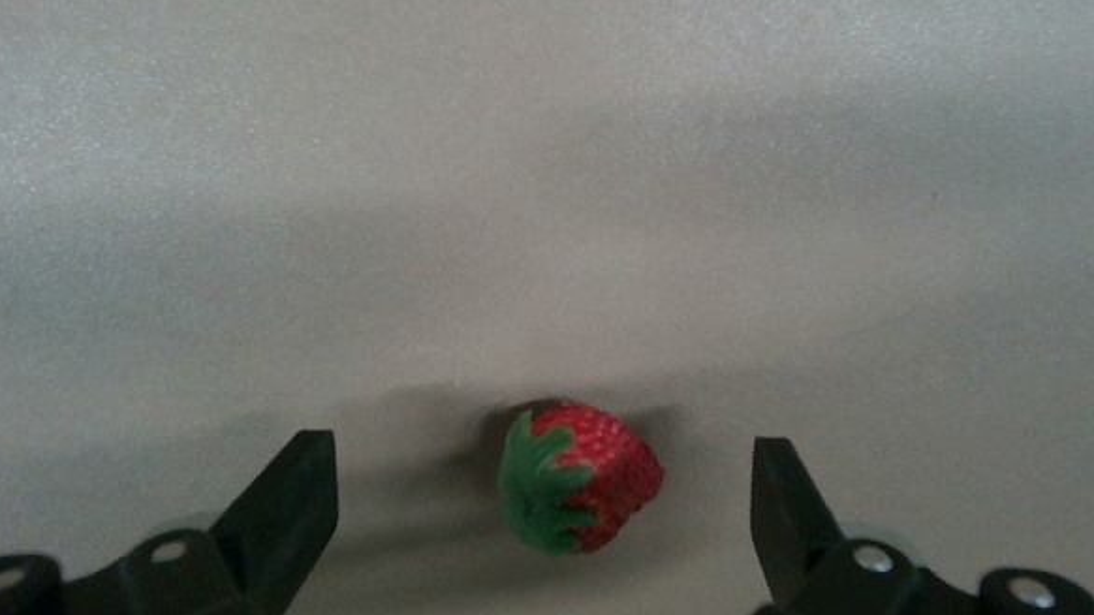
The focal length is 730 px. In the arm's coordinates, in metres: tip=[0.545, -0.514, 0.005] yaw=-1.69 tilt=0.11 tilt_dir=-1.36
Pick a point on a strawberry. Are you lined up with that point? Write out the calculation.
Strawberry: at (578, 476)
Going straight down, the gripper lands at: (544, 479)
Error right in the picture ~ 0.006 m
Error up in the picture ~ 0.007 m
Picture right, in the arm's axes = (cos(yaw), sin(yaw)) = (cos(-1.69), sin(-1.69)) = (-0.119, -0.993)
Picture up, in the arm's axes = (-sin(yaw), cos(yaw)) = (0.993, -0.119)
Move = error right * picture right + error up * picture up = 0.006 * (-0.119, -0.993) + 0.007 * (0.993, -0.119) = (0.006, -0.007) m
Goal = tip + move = (0.545, -0.514) + (0.006, -0.007) = (0.551, -0.521) m
Length of the move = sqrt(0.006**2 + (-0.007)**2) = 0.009 m
Lined up (within 0.02 m)? 0.009 < 0.02, so yes
